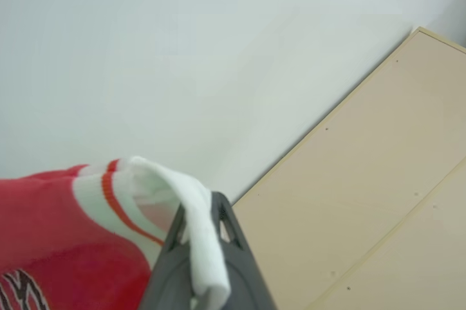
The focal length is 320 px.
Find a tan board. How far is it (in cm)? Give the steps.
Location: (338, 193)
Endpoints: (325, 118), (411, 208)
Span in the image = √((411 − 325)² + (208 − 118)²) = 124 px
Physical span ≈ 55.4 cm
Depth = focal length × physical span ÷ span in the image = 320 × 55.4 ÷ 124 = 143.0 cm
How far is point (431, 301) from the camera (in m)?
1.153
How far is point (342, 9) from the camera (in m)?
1.214
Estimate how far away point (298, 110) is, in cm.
146.3
